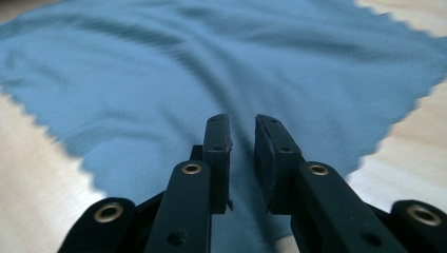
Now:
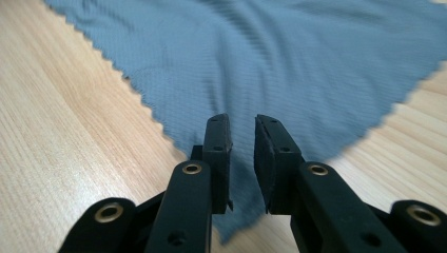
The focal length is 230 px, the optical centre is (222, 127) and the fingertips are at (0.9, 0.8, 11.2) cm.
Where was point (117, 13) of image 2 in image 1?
[50, 67]
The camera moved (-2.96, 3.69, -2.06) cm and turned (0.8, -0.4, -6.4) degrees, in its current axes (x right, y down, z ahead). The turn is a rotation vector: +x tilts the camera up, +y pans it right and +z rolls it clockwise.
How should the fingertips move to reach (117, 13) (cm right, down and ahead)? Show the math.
In image 1: (50, 67)
Lens distortion: small
Without the rotation = (50, 67) rotated by (-0.8, 0.4, 6.4) degrees = (61, 52)
Disparity in x = 61 - 117 = -56 px
Pixels from centre = 61 - 222 = -161 px
Depth = (focal length * move right - pixels from centre * move ahead) / disparity = (230 * (-2.96) - (-161) * (-2.06)) / (-56) = (-680.8 - 331.66) / (-56) = -1012.46 / (-56) = 18.1 cm
Right of the camera = (x - centre x) * depth / focal length = (117 - 222) * 18.1 / 230 = -8.3 cm
Down from the camera = (y - centre y) * depth / focal length = (13 - 127) * 18.1 / 230 = -9.0 cm
From the fingertips = (right, down, depth) - fingertips = (-8.3, -9.0, 18.1) - (0.9, 0.8, 11.2) = (-9.2, -9.8, 6.9) cm
If I closed now, would that point be between the fingertips? no
